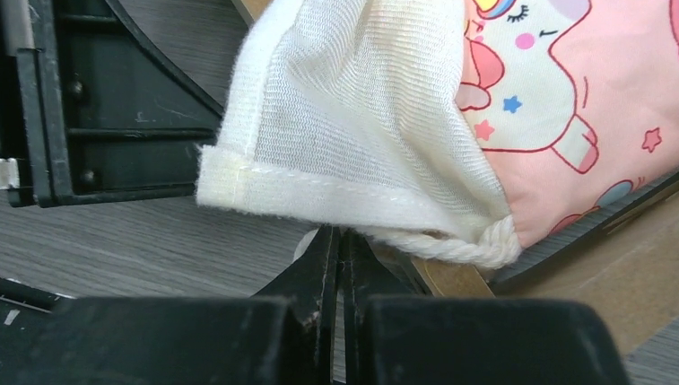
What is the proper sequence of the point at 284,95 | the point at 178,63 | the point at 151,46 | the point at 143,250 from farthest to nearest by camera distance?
the point at 178,63 > the point at 143,250 > the point at 151,46 > the point at 284,95

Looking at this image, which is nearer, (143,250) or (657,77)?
(657,77)

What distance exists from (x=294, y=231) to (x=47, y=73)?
0.456 feet

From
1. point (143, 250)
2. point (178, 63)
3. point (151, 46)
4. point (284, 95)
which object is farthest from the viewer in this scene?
point (178, 63)

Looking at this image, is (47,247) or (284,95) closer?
(284,95)

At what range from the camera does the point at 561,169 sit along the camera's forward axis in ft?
0.30

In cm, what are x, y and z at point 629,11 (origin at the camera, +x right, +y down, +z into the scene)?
(6.9, -4.3, 9.0)

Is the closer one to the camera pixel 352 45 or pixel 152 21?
pixel 352 45

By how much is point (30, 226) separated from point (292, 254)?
6.49 inches

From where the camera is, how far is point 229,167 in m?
0.09

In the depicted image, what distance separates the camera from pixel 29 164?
4.84 inches

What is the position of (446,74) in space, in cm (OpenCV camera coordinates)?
(2.6, -2.9, 9.5)

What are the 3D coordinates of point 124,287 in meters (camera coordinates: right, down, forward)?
(-0.123, 0.054, 0.223)

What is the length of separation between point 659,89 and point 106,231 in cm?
26.7

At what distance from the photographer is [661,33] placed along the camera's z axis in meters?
0.09

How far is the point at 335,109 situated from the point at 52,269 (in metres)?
0.23

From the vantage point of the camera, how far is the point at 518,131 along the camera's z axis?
0.311 feet

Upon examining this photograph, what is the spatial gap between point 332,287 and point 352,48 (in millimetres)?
61

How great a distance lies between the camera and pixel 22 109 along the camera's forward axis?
129 mm

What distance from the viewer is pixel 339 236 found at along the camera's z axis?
132 mm

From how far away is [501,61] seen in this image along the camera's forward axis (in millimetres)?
96

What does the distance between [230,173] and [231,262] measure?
5.95 inches

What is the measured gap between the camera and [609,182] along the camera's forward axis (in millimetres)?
95
